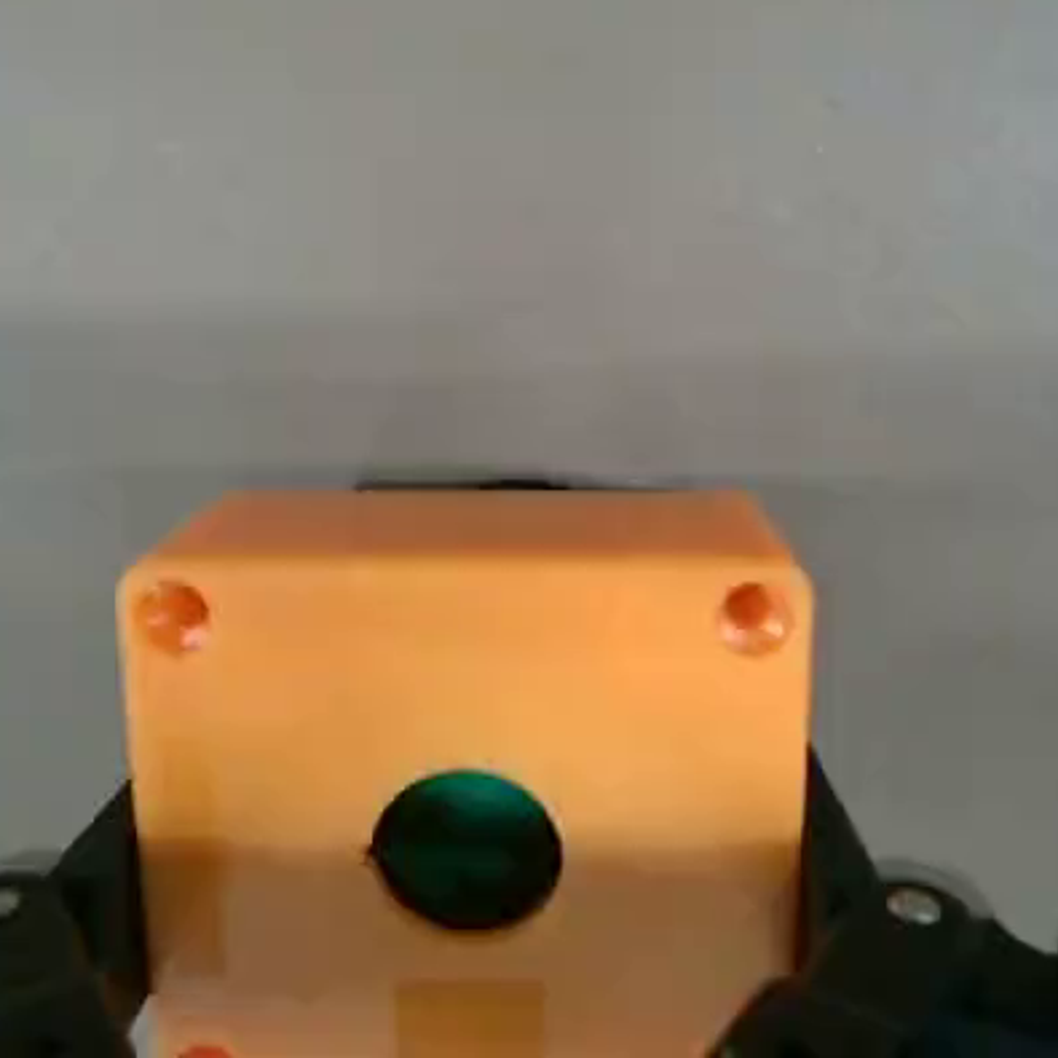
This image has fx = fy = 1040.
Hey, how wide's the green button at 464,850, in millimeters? About 23 mm.
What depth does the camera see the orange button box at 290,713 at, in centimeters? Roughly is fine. About 12 cm.
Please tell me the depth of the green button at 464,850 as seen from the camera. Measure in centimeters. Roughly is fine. About 12 cm.
